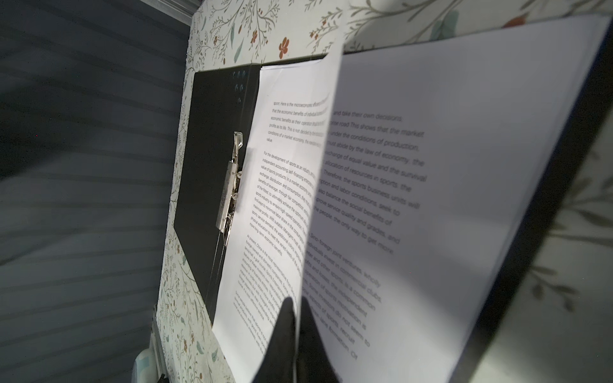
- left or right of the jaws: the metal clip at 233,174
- Left.
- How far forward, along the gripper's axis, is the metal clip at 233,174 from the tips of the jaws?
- 5.7 in.
